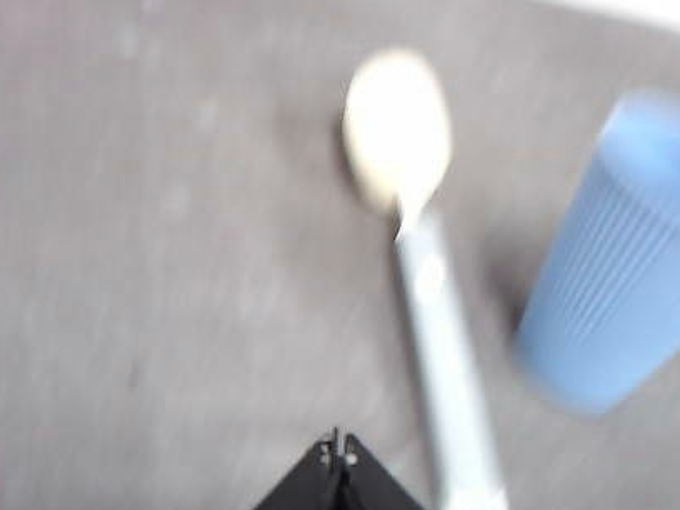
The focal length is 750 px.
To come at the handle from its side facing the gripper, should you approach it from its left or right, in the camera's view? left
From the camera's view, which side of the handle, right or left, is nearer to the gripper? left
